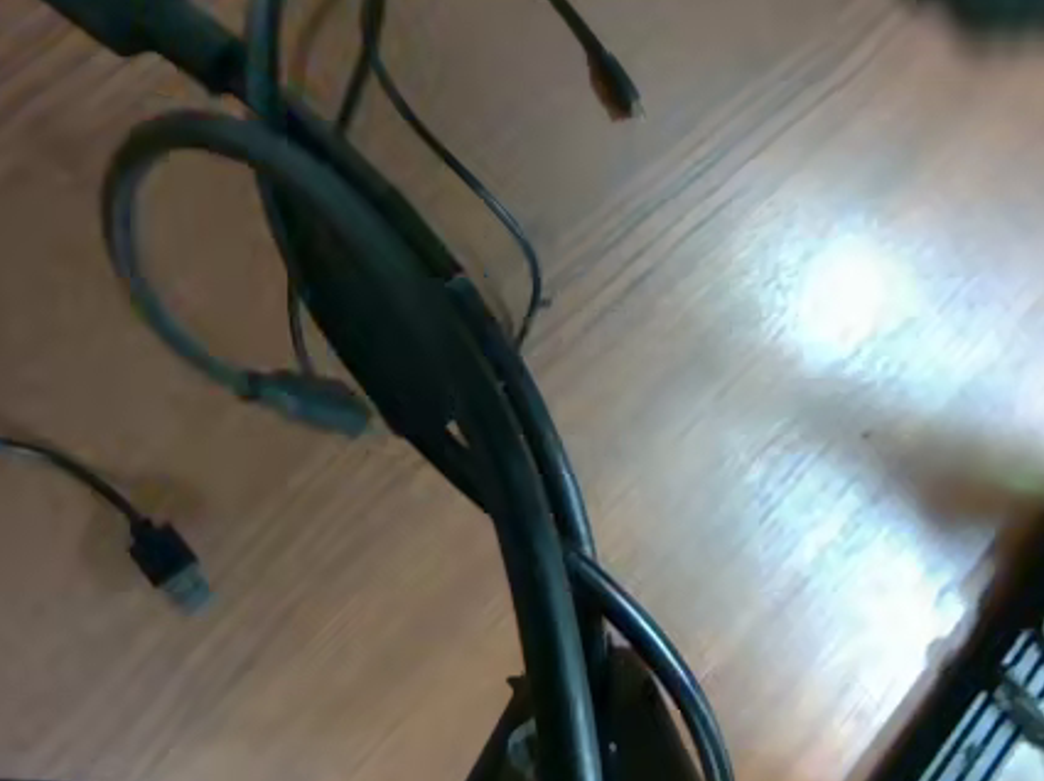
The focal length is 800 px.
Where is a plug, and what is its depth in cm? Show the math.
Location: (163, 553)
Endpoints: (137, 521), (201, 606)
Size in the image = √((201 − 137)² + (606 − 521)²) = 106 px
Actual size ≈ 3.7 cm
Distance from the camera = focal length × actual size / size in the image = 800 × 3.7 / 106 = 27.9 cm
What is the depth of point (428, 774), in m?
0.33
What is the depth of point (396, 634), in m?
0.31
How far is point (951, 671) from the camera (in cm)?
47.4
